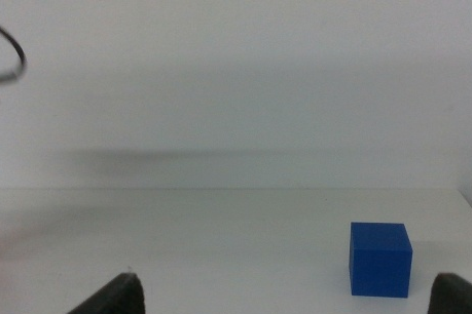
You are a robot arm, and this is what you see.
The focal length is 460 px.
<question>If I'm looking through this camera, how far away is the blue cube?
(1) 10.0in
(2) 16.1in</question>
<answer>(2)</answer>
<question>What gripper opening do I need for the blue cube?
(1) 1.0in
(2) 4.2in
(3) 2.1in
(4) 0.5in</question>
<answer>(3)</answer>
